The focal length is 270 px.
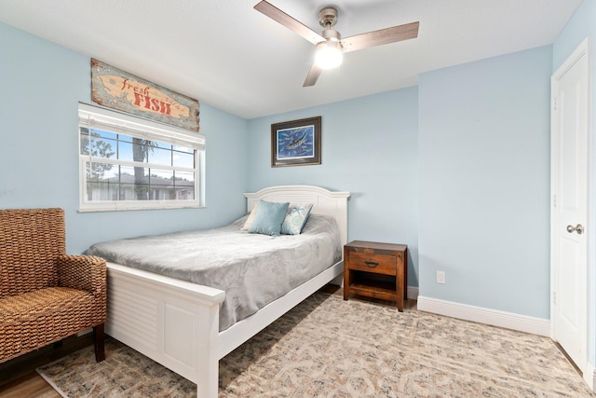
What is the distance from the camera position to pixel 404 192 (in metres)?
2.98

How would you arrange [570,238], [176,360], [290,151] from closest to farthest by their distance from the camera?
[176,360], [570,238], [290,151]

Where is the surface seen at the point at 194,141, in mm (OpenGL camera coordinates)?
(-1269, 706, -3287)

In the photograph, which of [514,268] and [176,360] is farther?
[514,268]

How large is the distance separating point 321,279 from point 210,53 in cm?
226

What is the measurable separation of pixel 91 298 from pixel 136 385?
612 mm

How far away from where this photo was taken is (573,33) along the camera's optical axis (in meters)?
1.81

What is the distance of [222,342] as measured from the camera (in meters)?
1.45

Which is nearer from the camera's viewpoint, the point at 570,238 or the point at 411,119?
the point at 570,238

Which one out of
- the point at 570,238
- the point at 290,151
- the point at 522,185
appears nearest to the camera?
the point at 570,238

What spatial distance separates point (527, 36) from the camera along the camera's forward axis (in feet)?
6.64

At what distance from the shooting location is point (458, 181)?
2455mm

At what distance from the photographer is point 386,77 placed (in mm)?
2719

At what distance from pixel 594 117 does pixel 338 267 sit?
7.74 ft

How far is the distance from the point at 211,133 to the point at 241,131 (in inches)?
24.1

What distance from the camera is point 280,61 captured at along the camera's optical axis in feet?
7.72

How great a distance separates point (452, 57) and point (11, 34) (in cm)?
336

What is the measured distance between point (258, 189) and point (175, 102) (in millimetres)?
1598

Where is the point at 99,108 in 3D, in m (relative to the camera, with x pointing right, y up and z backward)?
(-1.75, 0.80, -2.37)

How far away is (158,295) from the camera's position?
1566 millimetres

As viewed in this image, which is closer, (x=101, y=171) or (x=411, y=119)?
(x=101, y=171)

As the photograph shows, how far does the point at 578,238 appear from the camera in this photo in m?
1.71

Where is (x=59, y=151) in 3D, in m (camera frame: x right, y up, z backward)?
(-1.88, 0.37, -2.12)
